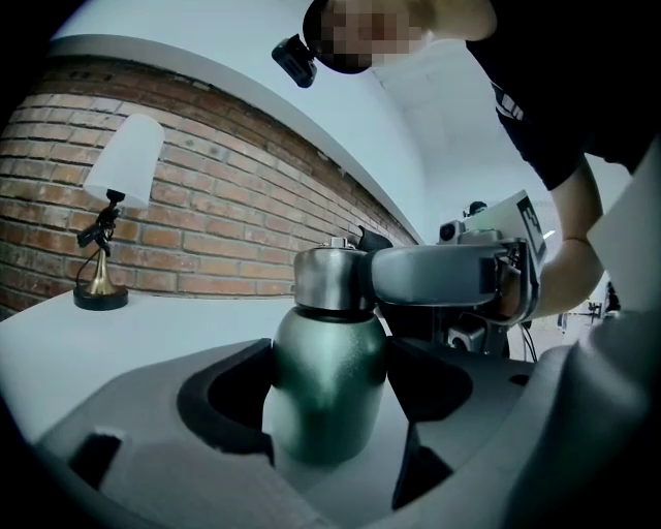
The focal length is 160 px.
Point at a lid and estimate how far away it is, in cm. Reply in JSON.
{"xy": [332, 278], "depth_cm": 8.0}
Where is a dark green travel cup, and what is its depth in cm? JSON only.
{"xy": [324, 399], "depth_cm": 6.9}
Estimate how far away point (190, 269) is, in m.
0.337
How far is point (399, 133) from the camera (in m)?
1.236
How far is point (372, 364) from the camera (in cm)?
7.7
